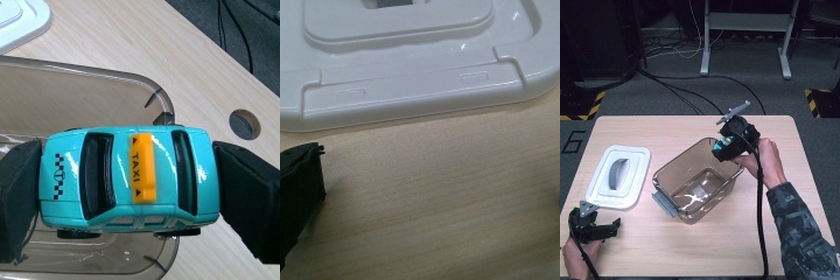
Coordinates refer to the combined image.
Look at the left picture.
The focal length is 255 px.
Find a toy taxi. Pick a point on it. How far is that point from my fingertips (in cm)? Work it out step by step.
Where the fingertips would meet: pixel (124, 154), depth: about 11.2 cm
Toy taxi: pixel (129, 174), depth: about 7.8 cm
Ahead = object depth - fingertip depth = 7.8 - 11.2 = -3.4 cm
Right of the fingertips: about -0.1 cm
Down from the fingertips: about 0.4 cm
Total distance = sqrt(ahead^2 + right^2 + down^2) = sqrt((-3.4)^2 + (-0.1)^2 + 0.4^2) = 3.4 cm
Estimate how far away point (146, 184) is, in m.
0.074
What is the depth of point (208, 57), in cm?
40.8
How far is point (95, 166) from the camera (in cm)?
8.3
